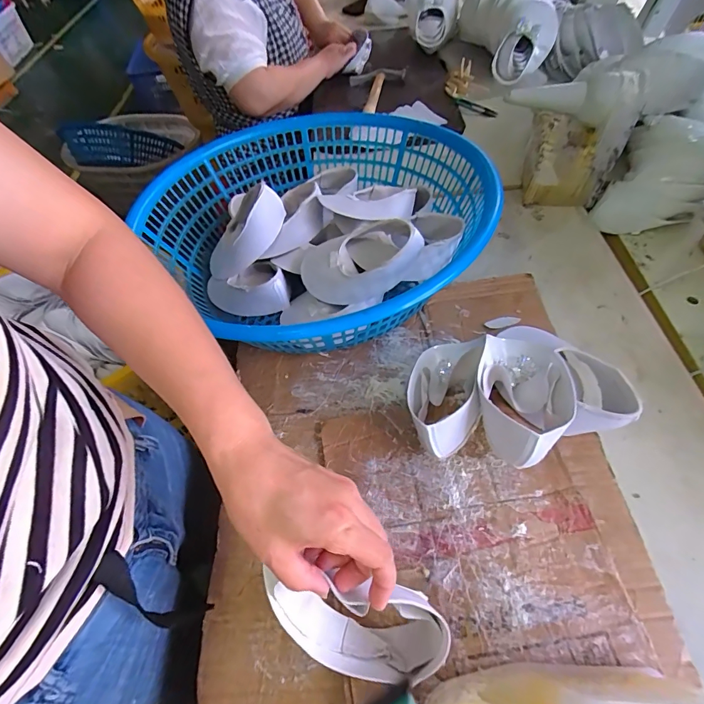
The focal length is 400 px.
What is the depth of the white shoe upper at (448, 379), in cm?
47.2
